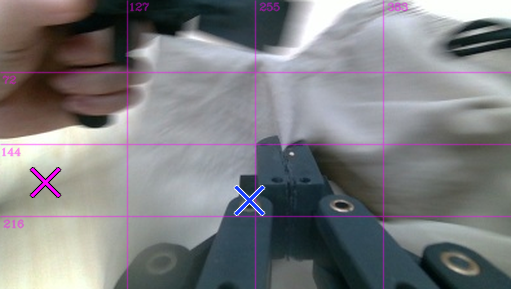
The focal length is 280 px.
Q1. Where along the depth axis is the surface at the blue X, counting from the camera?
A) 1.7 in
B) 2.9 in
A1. B

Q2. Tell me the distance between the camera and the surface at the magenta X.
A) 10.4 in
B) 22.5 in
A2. A

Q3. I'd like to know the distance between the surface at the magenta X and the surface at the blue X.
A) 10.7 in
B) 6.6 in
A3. A

